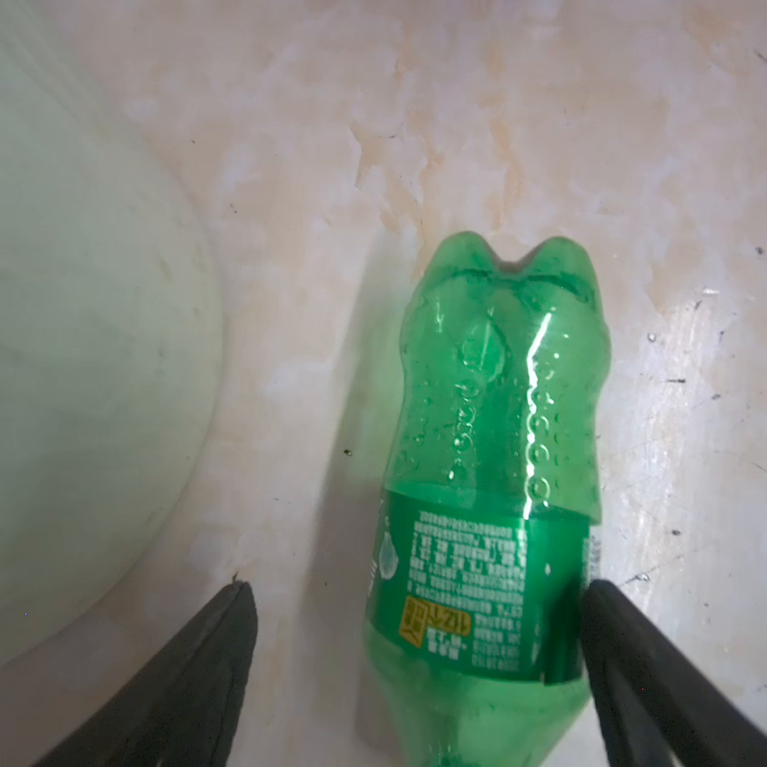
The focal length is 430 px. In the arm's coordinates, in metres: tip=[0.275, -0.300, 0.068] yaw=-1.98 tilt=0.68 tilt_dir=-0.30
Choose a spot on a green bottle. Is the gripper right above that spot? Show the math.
Green bottle: pixel (484, 563)
Spot straight below the gripper: (409, 609)
Offset right in the image ≈ 0.017 m
Offset up in the image ≈ 0.011 m
Image right, in the arm's axes = (cos(yaw), sin(yaw)) = (cos(-1.98), sin(-1.98)) = (-0.398, -0.917)
Image up, in the arm's axes = (-sin(yaw), cos(yaw)) = (0.917, -0.398)
Move = offset right * image right + offset up * image up = 0.017 * (-0.398, -0.917) + 0.011 * (0.917, -0.398) = (0.003, -0.020) m
New position = tip + move = (0.275, -0.300) + (0.003, -0.020) = (0.278, -0.320) m
Length of the move = sqrt(0.003^2 + (-0.020)^2) = 0.02022 m
Lined up (within 0.02 m)? 0.02022 >= 0.02, so no
